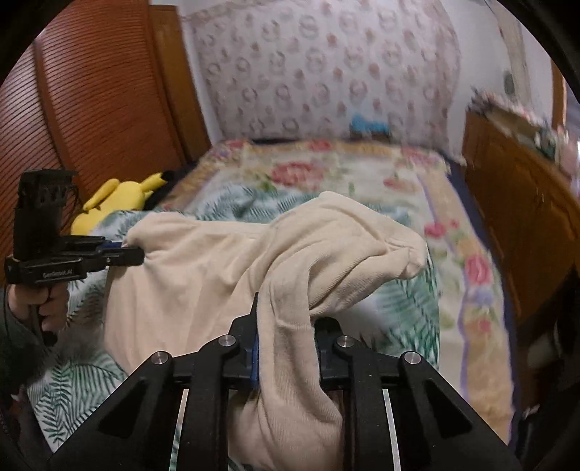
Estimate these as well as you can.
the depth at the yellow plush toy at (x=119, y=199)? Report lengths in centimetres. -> ~70.2 centimeters
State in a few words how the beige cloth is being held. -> Draped and hanging loosely
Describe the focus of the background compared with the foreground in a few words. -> Background softer and blurrier
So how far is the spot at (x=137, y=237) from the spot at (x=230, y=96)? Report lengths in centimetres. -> ~213.5 centimeters
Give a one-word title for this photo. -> Bedroom
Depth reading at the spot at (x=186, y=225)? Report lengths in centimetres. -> ~19.2 centimeters
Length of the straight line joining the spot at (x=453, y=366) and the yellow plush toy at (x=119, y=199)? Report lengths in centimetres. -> ~116.0 centimeters
